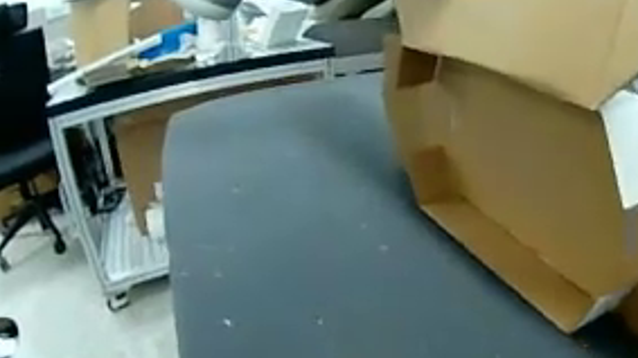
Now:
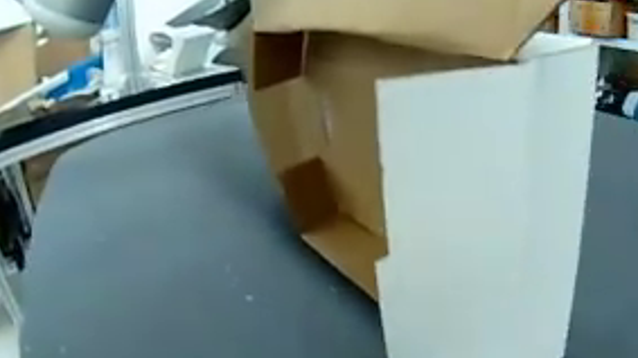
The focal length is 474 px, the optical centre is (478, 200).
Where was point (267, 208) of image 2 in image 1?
[386, 179]
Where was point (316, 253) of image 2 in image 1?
[434, 222]
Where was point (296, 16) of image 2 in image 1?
[441, 45]
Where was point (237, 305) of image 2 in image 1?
[374, 254]
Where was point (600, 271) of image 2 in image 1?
out of view
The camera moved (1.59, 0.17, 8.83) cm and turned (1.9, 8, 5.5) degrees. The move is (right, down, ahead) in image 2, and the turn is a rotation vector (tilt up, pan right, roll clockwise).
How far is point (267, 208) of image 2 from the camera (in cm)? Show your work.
Same point in image 1: (386, 179)
Lens distortion: too large to triangulate
Estimated depth ≈ 34.8 cm
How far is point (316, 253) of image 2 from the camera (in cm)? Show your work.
Same point in image 1: (434, 222)
Lens distortion: too large to triangulate
Estimated depth ≈ 28.8 cm
